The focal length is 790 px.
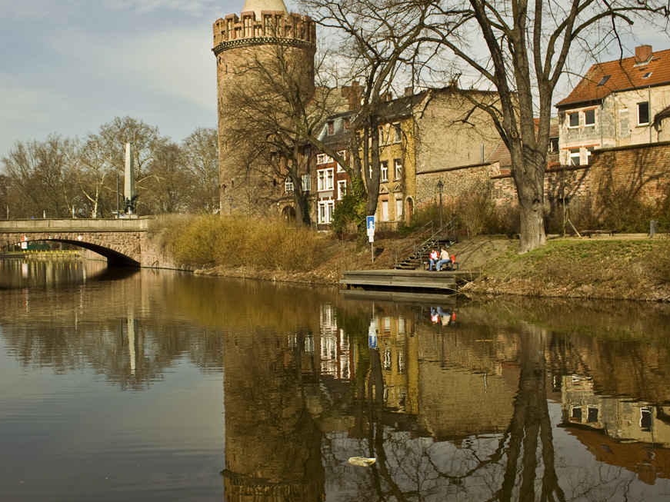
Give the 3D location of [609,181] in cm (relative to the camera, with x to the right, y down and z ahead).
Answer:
(1043, -266, 3016)

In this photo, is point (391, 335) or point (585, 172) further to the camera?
point (585, 172)

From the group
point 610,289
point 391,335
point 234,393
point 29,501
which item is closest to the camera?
point 29,501

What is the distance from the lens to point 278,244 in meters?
40.3

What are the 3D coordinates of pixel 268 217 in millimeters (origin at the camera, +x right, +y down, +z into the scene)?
(-4138, -2092, 49000)

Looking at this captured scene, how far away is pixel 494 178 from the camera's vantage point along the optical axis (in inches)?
1421

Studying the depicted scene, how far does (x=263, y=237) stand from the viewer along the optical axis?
136 ft

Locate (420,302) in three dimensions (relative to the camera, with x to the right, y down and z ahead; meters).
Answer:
(2.65, 1.60, 24.59)

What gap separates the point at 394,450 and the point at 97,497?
278 centimetres

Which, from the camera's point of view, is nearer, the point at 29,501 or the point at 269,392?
the point at 29,501

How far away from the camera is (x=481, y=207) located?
33430 mm

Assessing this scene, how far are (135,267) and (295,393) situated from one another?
6115 centimetres

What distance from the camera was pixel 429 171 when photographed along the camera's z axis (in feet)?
141

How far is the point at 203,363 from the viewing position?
13229mm

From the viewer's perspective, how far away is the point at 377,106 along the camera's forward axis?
102ft

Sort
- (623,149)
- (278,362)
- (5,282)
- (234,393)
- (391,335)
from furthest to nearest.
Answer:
1. (5,282)
2. (623,149)
3. (391,335)
4. (278,362)
5. (234,393)

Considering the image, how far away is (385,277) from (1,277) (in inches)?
1361

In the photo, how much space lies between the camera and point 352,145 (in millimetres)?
35648

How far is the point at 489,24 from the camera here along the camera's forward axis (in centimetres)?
2543

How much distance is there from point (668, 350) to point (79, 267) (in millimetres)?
65246

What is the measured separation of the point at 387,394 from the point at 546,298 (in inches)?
585

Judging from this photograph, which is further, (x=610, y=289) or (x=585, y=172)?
(x=585, y=172)

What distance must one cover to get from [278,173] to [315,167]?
33.9ft
